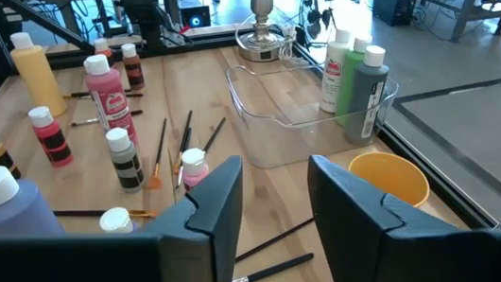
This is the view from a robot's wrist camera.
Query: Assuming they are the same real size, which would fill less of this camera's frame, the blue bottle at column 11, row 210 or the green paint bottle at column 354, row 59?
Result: The green paint bottle
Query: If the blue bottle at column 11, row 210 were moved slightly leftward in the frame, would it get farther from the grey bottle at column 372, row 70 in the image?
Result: Yes
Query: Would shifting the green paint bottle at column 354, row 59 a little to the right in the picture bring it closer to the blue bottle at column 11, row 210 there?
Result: No
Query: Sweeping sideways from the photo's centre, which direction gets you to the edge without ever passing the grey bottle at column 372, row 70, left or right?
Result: Left
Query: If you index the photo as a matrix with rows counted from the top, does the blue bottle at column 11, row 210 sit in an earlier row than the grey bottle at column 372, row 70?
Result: No
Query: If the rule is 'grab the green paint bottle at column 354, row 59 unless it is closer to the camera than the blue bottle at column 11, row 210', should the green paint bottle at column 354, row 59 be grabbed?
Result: Yes
